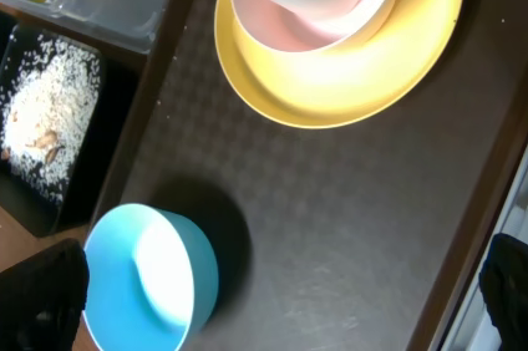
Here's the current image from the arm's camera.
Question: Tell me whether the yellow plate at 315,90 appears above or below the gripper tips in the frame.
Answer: In the frame, the yellow plate at 315,90 is above the gripper tips.

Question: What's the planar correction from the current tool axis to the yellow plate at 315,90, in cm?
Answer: The gripper should go 2.6 cm right and 2.9 cm down.

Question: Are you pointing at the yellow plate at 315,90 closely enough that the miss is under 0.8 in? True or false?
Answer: false

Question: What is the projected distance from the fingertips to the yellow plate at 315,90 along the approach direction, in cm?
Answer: Looks like 20.9 cm.

